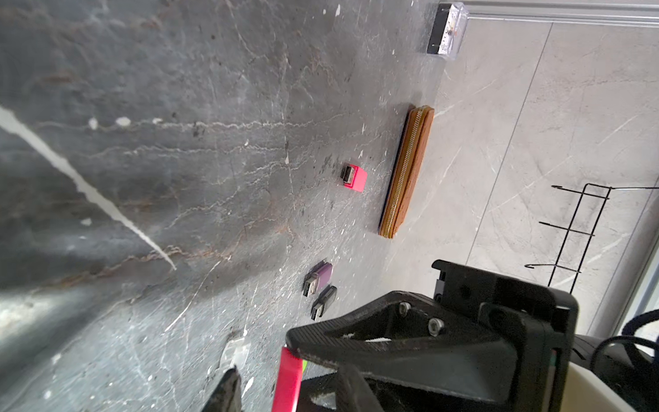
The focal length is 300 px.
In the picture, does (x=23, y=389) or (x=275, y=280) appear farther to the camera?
(x=275, y=280)

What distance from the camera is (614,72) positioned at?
68.5 centimetres

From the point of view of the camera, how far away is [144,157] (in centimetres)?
7.7

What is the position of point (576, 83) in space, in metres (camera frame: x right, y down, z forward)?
(0.506, -0.235, 0.706)

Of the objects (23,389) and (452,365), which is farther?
(452,365)

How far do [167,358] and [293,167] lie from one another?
0.335 feet

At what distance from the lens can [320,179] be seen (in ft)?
0.67

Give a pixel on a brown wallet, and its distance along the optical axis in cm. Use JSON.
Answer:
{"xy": [405, 170], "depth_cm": 46.2}

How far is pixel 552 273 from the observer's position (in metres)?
0.72

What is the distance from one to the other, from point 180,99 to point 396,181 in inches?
16.22

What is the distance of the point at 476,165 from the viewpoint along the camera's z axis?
2.537ft

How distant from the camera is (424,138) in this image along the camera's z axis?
469 mm

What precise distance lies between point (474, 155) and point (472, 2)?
31.4 centimetres

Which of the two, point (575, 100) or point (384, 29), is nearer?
point (384, 29)

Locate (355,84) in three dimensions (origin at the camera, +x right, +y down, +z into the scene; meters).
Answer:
(0.016, -0.079, 0.216)

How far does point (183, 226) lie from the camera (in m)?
0.10

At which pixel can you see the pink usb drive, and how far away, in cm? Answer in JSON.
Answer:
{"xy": [287, 397], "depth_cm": 10.1}

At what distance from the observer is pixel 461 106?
0.78 meters

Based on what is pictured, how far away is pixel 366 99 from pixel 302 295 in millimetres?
156
